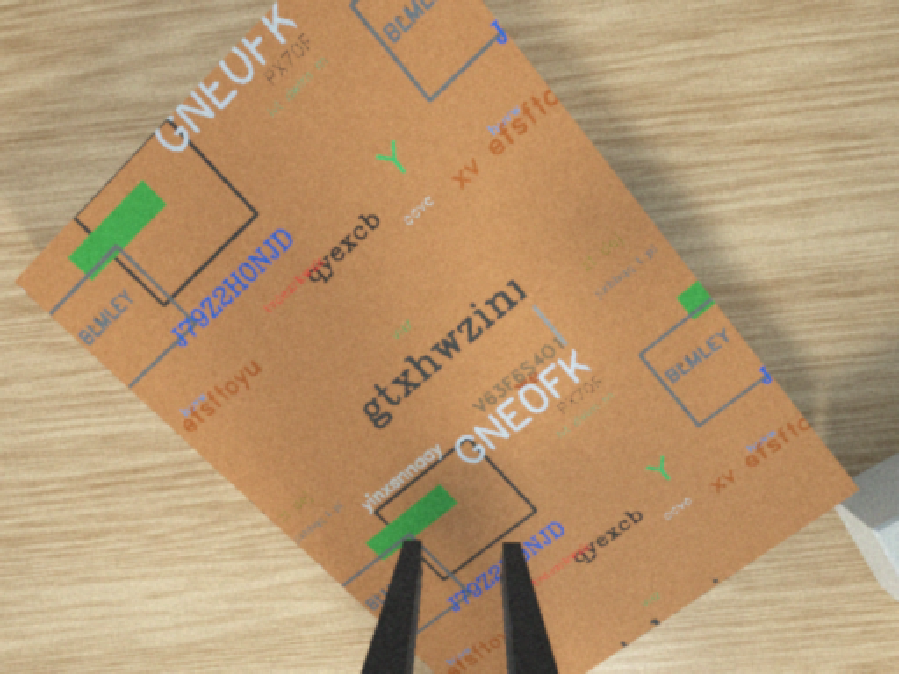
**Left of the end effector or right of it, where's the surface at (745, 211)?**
right

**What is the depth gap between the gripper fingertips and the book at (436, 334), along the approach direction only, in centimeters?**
roughly 5.9 cm

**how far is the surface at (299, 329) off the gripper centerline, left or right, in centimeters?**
4.9 cm left

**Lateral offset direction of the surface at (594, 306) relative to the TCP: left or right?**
right

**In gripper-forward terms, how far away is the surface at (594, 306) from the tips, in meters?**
roughly 0.060 m

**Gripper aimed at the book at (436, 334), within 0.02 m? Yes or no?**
no

